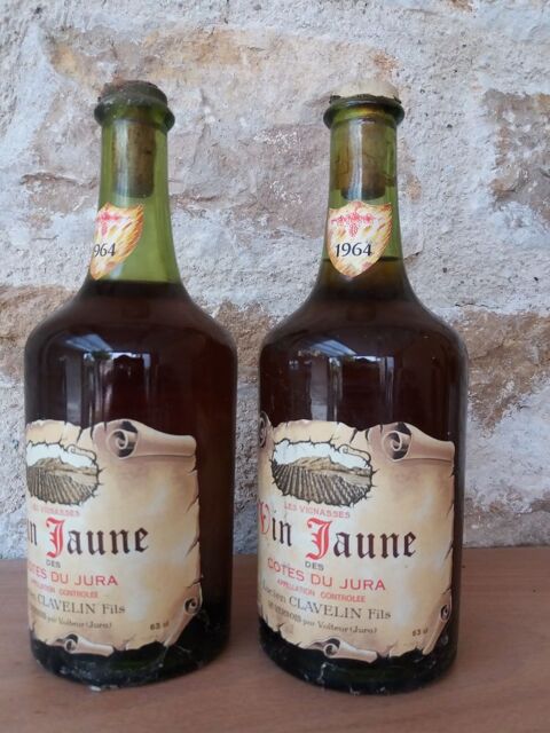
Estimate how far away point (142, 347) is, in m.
0.22
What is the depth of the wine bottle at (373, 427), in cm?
26.3
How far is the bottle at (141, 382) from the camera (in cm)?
26.5
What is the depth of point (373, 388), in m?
0.22
